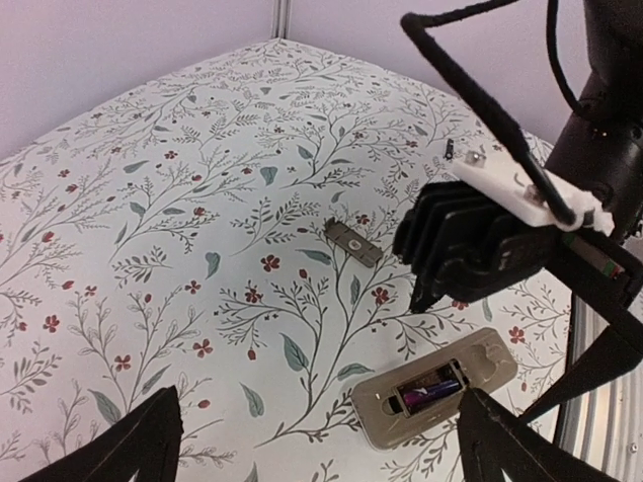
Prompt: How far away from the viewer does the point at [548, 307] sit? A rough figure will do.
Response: 29 cm

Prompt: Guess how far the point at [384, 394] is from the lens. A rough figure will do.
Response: 20 cm

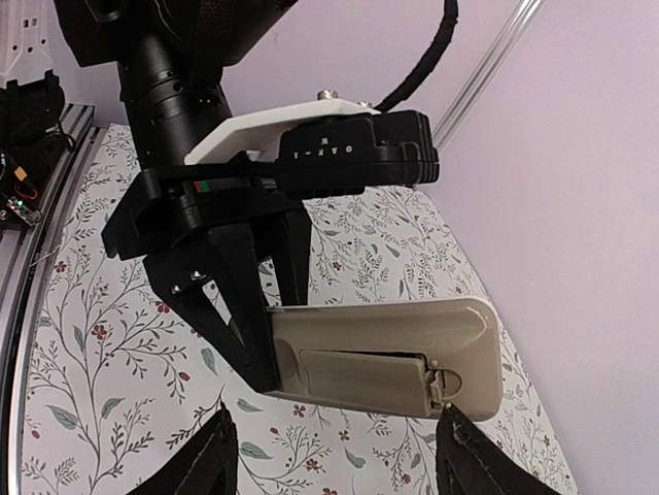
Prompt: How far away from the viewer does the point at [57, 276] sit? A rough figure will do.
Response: 29 cm

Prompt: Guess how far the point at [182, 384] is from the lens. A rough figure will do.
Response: 29 cm

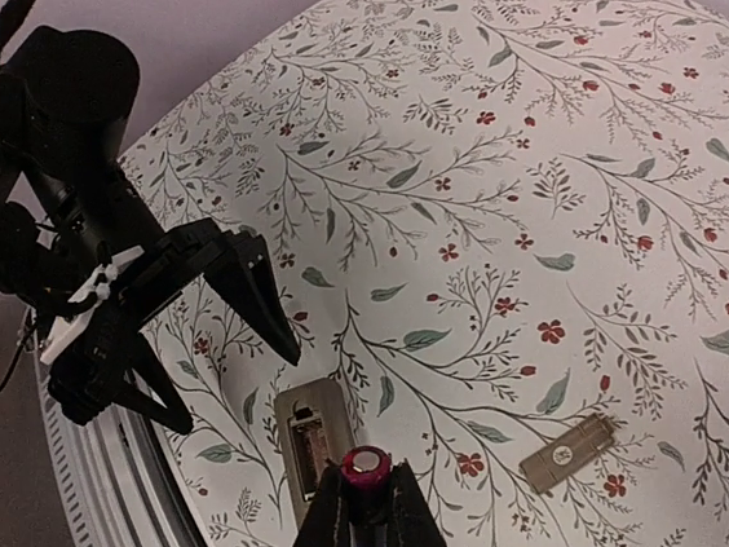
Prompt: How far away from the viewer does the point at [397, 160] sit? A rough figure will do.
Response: 37 cm

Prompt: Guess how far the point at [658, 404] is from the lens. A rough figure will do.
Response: 21 cm

